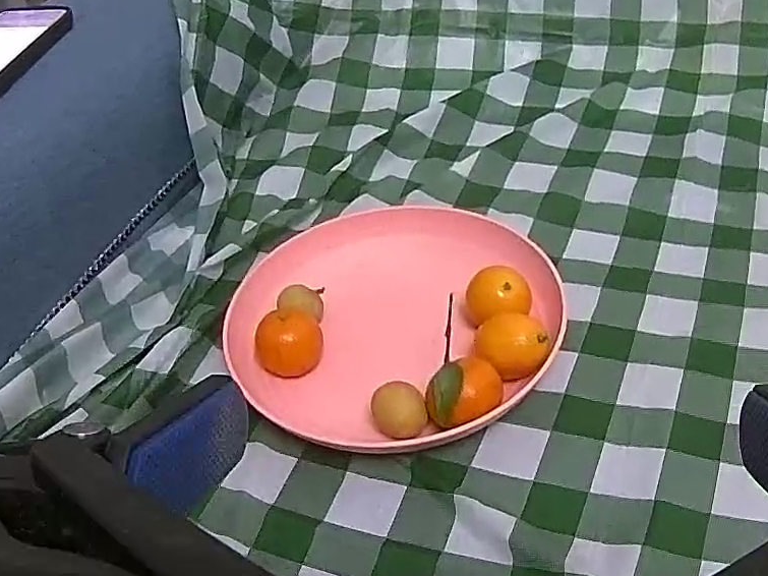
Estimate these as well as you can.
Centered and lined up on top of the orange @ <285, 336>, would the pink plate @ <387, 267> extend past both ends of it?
yes

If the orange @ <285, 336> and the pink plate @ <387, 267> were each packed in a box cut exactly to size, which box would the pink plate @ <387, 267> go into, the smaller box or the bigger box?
the bigger box

